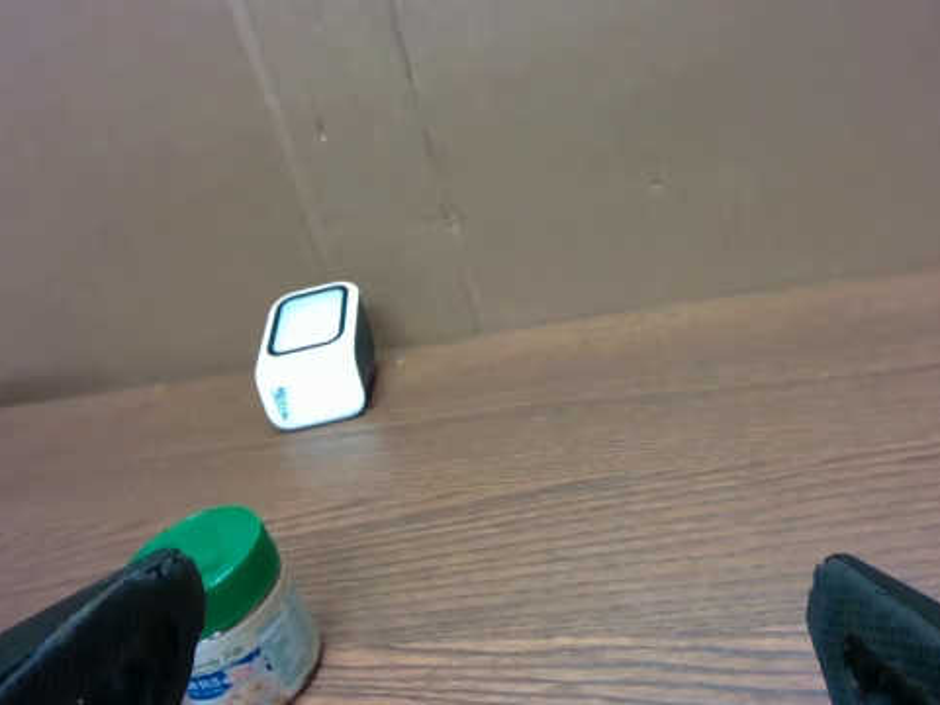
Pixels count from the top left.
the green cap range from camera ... 29.4 centimetres
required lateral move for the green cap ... left
